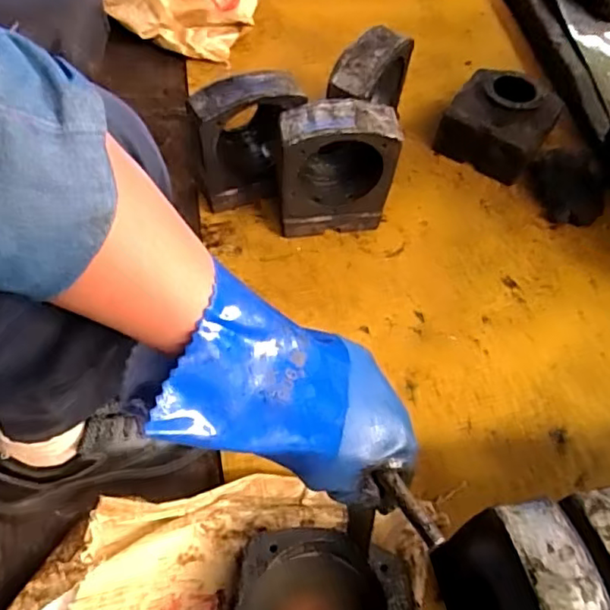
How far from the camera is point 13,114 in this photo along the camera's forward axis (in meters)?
0.217

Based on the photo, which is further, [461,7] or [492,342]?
[461,7]

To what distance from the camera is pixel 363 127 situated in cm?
75.6

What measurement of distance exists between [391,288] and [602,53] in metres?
0.644

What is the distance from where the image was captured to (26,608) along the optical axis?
1.879ft

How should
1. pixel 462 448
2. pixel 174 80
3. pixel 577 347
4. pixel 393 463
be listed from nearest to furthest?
1. pixel 393 463
2. pixel 462 448
3. pixel 577 347
4. pixel 174 80

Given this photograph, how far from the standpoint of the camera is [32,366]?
0.348m

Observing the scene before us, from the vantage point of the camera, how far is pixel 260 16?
1.217 m

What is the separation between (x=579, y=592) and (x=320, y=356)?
0.311m

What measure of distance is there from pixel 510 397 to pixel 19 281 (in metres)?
0.654

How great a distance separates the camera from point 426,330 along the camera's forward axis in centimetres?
81.3

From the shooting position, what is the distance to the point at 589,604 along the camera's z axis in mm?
463

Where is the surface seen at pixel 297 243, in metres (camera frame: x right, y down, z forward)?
(-0.011, -0.091, 0.884)

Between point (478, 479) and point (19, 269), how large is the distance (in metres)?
0.604

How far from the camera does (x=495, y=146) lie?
0.929 metres

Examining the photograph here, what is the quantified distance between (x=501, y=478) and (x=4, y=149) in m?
0.654

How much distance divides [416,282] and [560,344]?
210 millimetres

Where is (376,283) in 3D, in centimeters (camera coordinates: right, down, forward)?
(10.3, -3.1, 85.5)

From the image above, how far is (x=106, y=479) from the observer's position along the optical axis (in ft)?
2.174

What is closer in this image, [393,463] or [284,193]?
[393,463]

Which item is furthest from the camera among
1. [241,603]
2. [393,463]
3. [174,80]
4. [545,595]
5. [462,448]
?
[174,80]

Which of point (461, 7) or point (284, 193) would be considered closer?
point (284, 193)

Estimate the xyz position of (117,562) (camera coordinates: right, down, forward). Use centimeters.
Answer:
(-18.6, 25.5, 59.0)
